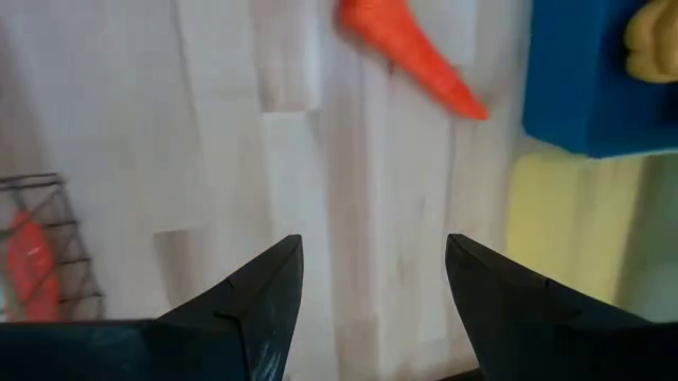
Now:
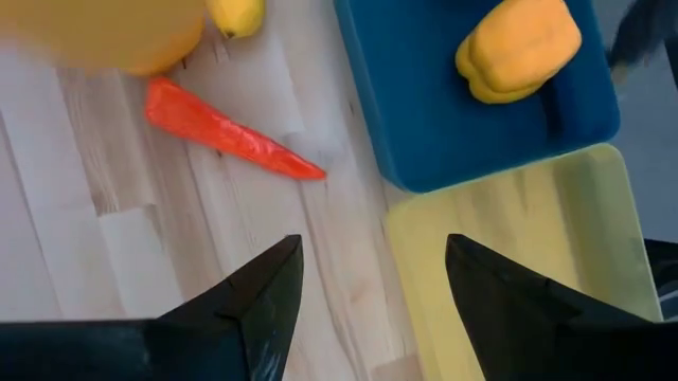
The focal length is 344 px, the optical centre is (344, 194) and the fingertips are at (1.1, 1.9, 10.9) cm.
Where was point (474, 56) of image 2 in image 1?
[664, 32]
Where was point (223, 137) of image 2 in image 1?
[420, 58]
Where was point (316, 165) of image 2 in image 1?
[482, 106]
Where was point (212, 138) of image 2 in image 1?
[409, 56]
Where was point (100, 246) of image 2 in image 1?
[258, 145]
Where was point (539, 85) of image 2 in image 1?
out of view
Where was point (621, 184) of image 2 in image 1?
out of view
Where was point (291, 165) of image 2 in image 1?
[465, 102]
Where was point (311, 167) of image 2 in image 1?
[478, 108]
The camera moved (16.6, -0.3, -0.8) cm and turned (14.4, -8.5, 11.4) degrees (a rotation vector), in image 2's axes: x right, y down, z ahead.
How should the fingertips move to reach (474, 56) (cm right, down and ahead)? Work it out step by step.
In image 1: (664, 32)
Lens distortion: small
Without the rotation = (664, 32) rotated by (-14.4, 8.5, -11.4) degrees = (695, 47)
Parallax in x = 695 - 474 = 221 px
Pixels from centre = 695 - 344 = 351 px
Depth = (focal length × move right - pixels from centre × move ahead) / parallax = (344 × 16.6 - 351 × (-0.8)) / 221 = (5710.4 - (-280.8)) / 221 = 5991.2 / 221 = 27.1 cm
Right of the camera = (x - centre x) × depth / focal length = (474 - 344) × 27.1 / 344 = 10.2 cm
Down from the camera = (y - centre y) × depth / focal length = (56 - 194) × 27.1 / 344 = -10.9 cm
Offset = (right, down, depth) - fingertips = (10.2, -10.9, 27.1) - (1.1, 1.9, 10.9) = (9.1, -12.8, 16.2) cm
Between the fingers? no
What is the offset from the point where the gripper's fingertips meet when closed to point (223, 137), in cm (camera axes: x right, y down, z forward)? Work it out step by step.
In image 1: (420, 58)
Lens distortion: small
Without the rotation = (420, 58) rotated by (-14.4, 8.5, -11.4) degrees = (449, 131)
Parallax in x = 449 - 223 = 226 px
Pixels from centre = 449 - 344 = 105 px
Depth = (focal length × move right - pixels from centre × move ahead) / parallax = (344 × 16.6 - 105 × (-0.8)) / 226 = (5710.4 - (-84)) / 226 = 5794.4 / 226 = 25.6 cm
Right of the camera = (x - centre x) × depth / focal length = (223 - 344) × 25.6 / 344 = -9.0 cm
Down from the camera = (y - centre y) × depth / focal length = (137 - 194) × 25.6 / 344 = -4.2 cm
Offset = (right, down, depth) - fingertips = (-9.0, -4.2, 25.6) - (1.1, 1.9, 10.9) = (-10.1, -6.1, 14.7) cm
Between the fingers? no
